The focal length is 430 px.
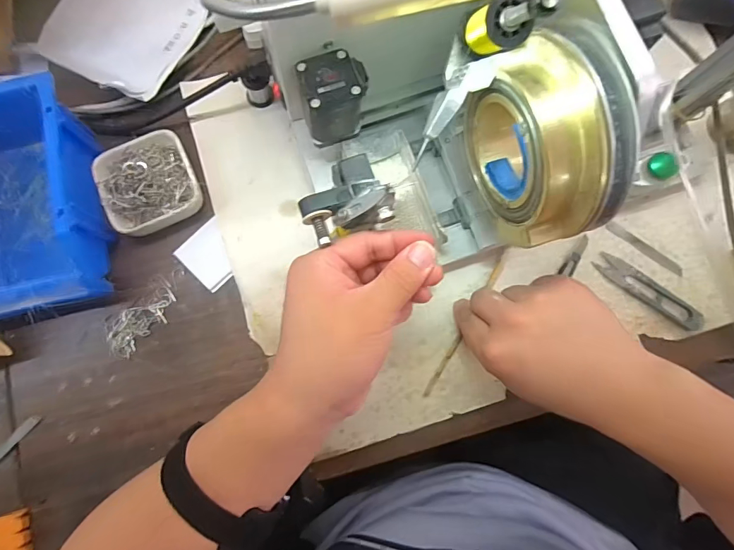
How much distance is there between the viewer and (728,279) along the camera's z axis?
405 mm

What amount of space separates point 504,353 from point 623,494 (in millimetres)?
331

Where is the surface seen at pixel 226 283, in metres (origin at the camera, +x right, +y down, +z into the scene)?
(-0.129, 0.008, 0.390)

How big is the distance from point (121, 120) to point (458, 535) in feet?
1.623

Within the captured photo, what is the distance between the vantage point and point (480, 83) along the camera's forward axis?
24.6cm

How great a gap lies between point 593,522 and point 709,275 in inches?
10.35

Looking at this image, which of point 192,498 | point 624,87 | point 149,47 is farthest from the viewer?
point 149,47

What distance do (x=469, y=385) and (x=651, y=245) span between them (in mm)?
217

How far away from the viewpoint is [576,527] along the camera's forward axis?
0.423m

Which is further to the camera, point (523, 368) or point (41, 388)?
point (41, 388)

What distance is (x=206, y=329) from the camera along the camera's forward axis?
38.6 cm

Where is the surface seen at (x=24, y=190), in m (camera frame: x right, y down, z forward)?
(-0.328, -0.081, 0.396)

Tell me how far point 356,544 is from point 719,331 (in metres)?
0.370

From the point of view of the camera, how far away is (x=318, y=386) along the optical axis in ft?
0.816

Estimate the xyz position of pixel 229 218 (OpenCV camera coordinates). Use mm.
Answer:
(-128, -52, 394)

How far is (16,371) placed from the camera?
369 millimetres

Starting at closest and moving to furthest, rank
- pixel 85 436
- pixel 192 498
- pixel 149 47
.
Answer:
pixel 192 498, pixel 85 436, pixel 149 47

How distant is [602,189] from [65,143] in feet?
1.281

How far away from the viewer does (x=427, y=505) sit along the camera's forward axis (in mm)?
398

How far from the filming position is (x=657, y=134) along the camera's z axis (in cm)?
38.2

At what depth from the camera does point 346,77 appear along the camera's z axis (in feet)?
1.030

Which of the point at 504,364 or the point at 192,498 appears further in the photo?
the point at 504,364

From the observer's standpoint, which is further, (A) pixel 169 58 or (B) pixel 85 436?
(A) pixel 169 58
